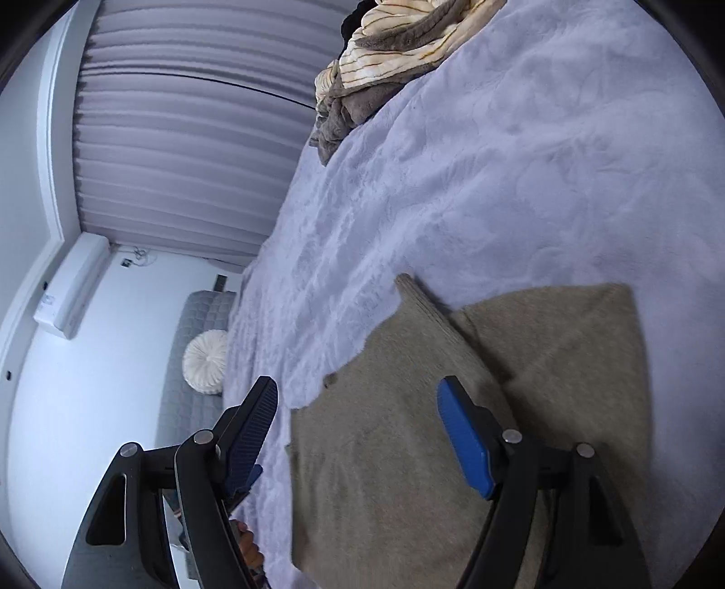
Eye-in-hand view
Q: Would you say the white round pillow located at (206, 358) lies more than 190 centimetres from where the camera is?
A: no
Q: The spot at (286, 498) — depth? Tell me briefly.
A: About 41.2 centimetres.
Q: Who's farther from the camera here, the spot at (487, 214) or the spot at (562, 406)? Tell me briefly.
A: Farther: the spot at (487, 214)
Q: camera to the spot at (583, 197) distance pls
Tell me briefly.
A: Approximately 8.2 centimetres.
Q: Need depth of the spot at (234, 247) from the camera. Answer in a sentence.
A: It's 204.2 centimetres away.
Q: How far away from the viewer does the spot at (357, 69) sit? Tell me briefly.
A: 28.8 centimetres.
Q: What is the depth value of the spot at (453, 485)? Tell me briefly.
A: About 12.3 centimetres.
Q: Please give distance of the spot at (562, 406) from the white round pillow located at (206, 358). Answer in a sentence.
A: That's roughly 153.9 centimetres.
